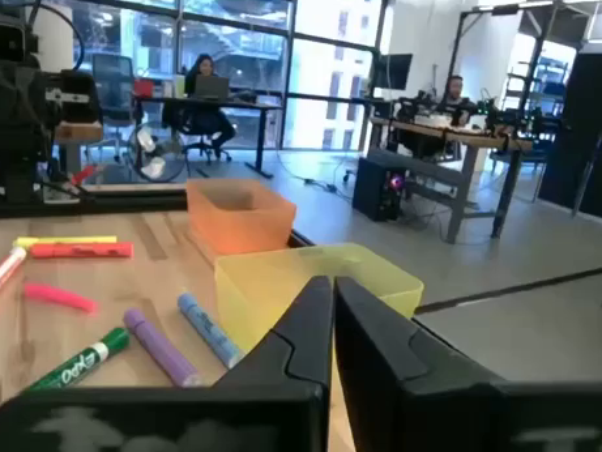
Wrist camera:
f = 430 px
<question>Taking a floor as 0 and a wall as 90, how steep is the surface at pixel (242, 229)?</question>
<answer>About 85°</answer>
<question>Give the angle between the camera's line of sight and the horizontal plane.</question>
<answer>About 19°</answer>
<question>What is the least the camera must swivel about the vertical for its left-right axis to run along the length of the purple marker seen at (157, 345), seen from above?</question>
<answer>About 45°</answer>
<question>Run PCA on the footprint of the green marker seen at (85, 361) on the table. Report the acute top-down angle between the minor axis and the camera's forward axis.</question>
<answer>About 68°</answer>
